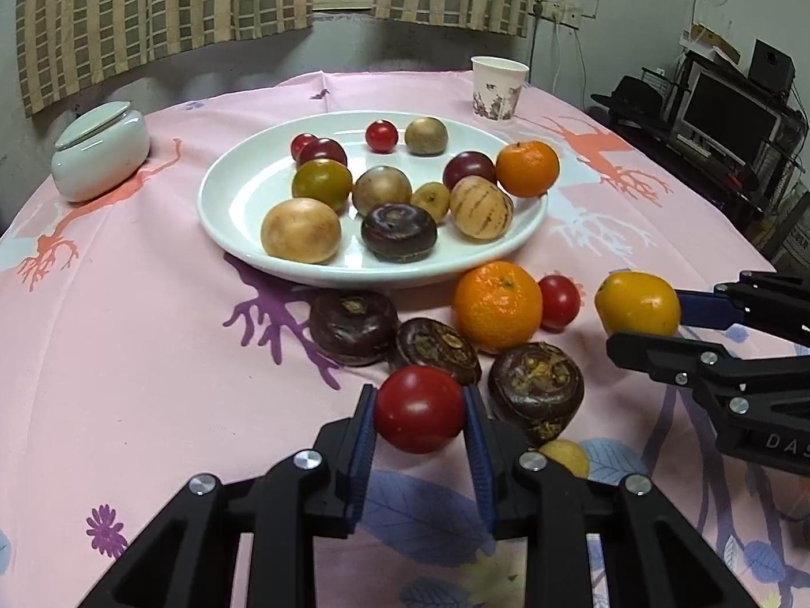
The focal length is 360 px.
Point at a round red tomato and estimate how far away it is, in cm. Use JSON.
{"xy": [419, 417], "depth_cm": 10.1}
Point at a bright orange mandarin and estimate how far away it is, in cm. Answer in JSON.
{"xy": [498, 306], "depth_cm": 15.8}
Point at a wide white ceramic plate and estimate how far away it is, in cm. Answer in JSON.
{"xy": [234, 196], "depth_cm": 23.4}
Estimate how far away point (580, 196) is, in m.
0.295
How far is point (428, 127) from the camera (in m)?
0.298
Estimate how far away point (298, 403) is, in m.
0.150
